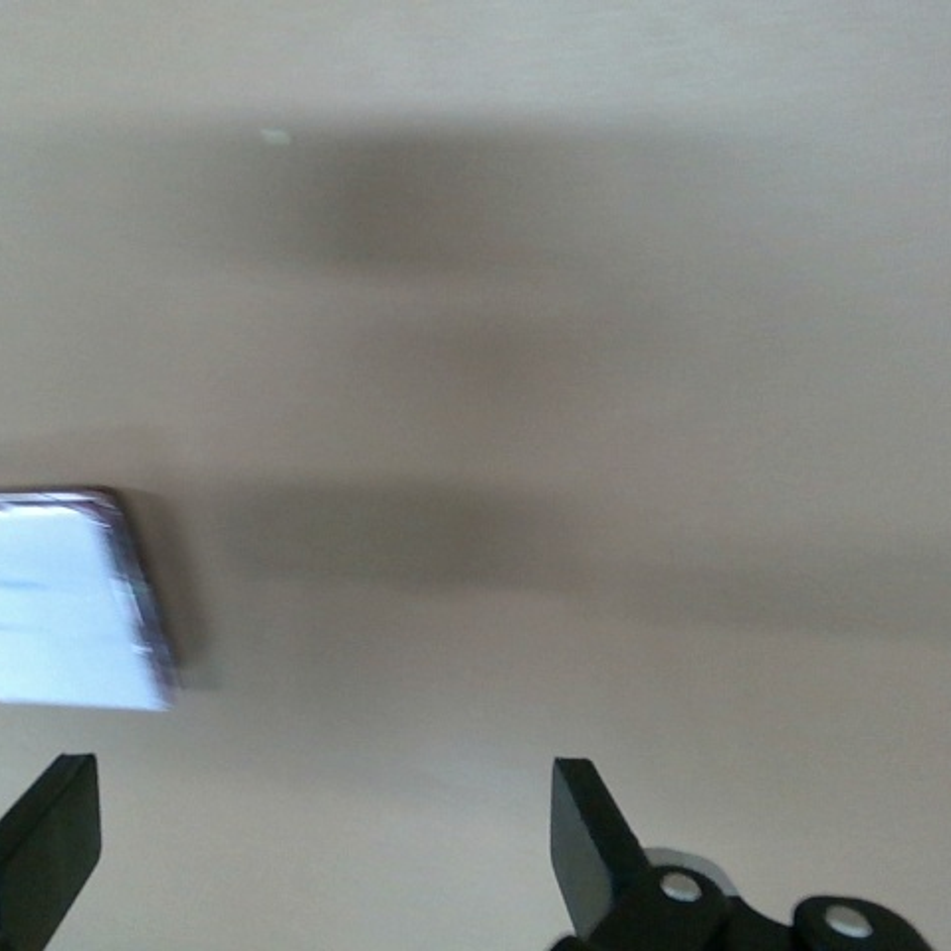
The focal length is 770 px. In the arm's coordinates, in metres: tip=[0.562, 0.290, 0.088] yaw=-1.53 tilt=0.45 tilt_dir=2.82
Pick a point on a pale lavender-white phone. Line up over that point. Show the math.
Pale lavender-white phone: at (42, 601)
Spot straight below the gripper: (390, 538)
Error right in the picture ≈ -0.118 m
Error up in the picture ≈ -0.026 m
Picture right, in the arm's axes = (cos(yaw), sin(yaw)) = (cos(-1.53), sin(-1.53)) = (0.041, -0.999)
Picture up, in the arm's axes = (-sin(yaw), cos(yaw)) = (0.999, 0.041)
Move = error right × picture right + error up × picture up = -0.118 × (0.041, -0.999) + (-0.026) × (0.999, 0.041) = (-0.031, 0.117) m
Target = tip + move = (0.562, 0.290) + (-0.031, 0.117) = (0.531, 0.407) m
Distance to move = √((-0.031)² + 0.117²) = 0.121 m
Lined up before moving (within 0.02 m)? 0.121 ≥ 0.02, so no
